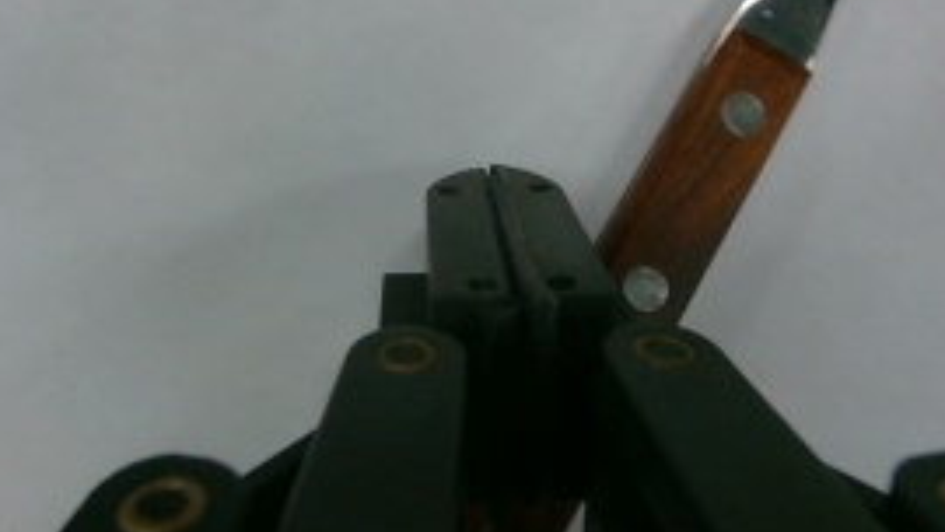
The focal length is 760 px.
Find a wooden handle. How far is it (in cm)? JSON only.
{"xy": [666, 229], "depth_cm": 9.5}
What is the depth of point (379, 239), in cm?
11.3
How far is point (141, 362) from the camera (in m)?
0.113
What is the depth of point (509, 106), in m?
0.113
